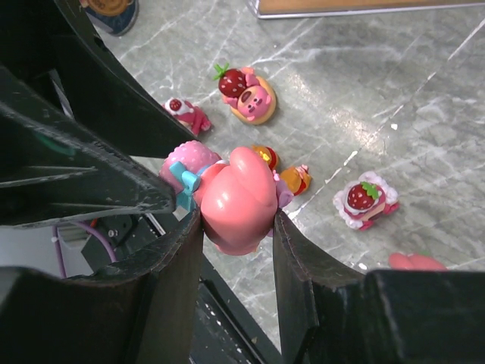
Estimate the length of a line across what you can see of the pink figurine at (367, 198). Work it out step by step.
Real size: about 5.0 cm
Opposite edges: (341, 216), (388, 185)
Apparent size = sqrt((388 - 341)^2 + (216 - 185)^2) = 56 px
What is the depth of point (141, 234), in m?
0.416
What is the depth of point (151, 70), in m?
0.430
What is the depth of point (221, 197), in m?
0.129
